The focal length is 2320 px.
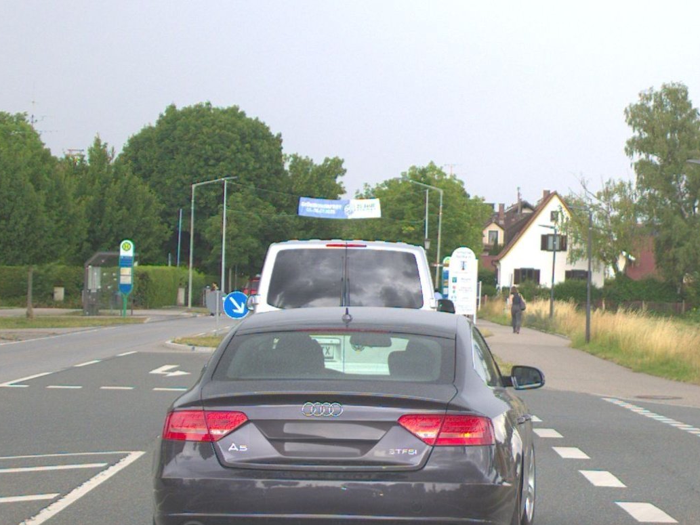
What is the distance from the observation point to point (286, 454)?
10496mm

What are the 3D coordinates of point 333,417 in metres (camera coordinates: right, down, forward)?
(-0.08, 0.70, 10.50)

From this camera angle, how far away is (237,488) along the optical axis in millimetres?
10523

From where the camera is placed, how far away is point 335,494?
408 inches

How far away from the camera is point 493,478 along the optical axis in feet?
34.4

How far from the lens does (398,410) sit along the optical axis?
10459 millimetres

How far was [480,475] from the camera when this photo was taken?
10.6m

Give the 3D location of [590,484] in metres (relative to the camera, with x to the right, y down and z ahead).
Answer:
(1.91, 1.75, 18.36)

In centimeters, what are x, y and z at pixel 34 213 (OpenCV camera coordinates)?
(-1057, -163, 7804)

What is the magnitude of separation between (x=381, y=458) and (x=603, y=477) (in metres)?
8.81

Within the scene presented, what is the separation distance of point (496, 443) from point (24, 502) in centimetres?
615

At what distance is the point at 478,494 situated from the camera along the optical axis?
34.4 feet

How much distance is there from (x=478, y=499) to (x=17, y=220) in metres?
68.3

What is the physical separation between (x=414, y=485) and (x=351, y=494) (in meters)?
0.31

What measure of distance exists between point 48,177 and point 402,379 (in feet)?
226

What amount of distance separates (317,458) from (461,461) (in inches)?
25.9

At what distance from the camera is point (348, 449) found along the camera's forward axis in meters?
10.6

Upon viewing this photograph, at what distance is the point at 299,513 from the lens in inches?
411
